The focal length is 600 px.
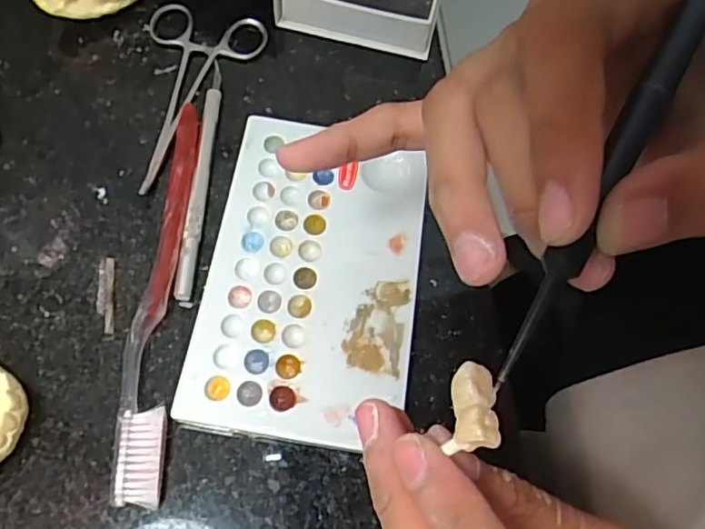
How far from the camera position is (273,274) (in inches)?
10.81

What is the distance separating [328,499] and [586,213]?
17.2cm

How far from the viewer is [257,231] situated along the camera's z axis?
28.2 cm

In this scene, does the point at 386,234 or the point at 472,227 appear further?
the point at 386,234

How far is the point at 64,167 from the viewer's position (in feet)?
0.981

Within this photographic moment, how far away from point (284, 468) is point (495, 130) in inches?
6.71

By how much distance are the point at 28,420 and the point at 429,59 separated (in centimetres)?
27.0

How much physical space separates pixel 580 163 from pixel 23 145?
11.04 inches

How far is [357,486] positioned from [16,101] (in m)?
0.257

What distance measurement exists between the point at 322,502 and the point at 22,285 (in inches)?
6.48

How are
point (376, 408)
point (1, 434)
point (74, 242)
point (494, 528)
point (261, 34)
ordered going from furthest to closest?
point (261, 34) > point (74, 242) > point (1, 434) > point (376, 408) > point (494, 528)

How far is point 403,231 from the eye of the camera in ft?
0.938

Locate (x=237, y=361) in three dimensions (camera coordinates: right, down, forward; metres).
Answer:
(-0.049, 0.041, 0.256)

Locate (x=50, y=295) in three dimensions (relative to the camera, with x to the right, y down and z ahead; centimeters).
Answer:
(-13.6, 1.4, 27.2)

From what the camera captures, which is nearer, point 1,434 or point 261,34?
point 1,434

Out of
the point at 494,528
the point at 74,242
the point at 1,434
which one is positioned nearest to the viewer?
the point at 494,528

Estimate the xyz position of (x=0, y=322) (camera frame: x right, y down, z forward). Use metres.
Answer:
(-0.155, 0.025, 0.266)

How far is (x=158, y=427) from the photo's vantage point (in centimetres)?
24.3

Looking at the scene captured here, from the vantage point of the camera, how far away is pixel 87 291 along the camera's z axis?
275mm

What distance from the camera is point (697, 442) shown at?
0.783 feet

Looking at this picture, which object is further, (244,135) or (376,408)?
(244,135)

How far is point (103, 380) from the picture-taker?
10.17 inches

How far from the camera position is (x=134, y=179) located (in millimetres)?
300
